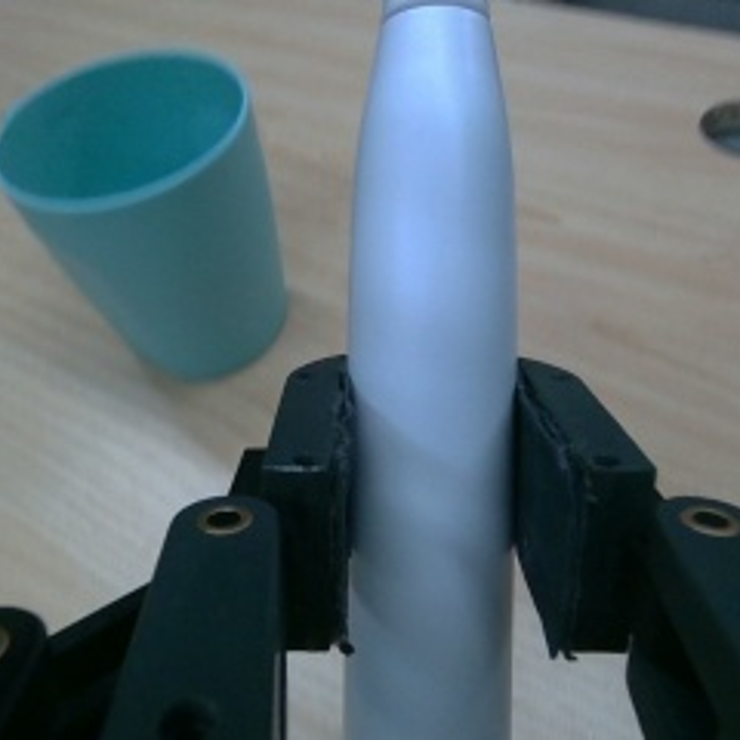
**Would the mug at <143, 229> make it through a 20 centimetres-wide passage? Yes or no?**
Yes

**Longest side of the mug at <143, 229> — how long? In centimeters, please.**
About 12.0 centimetres

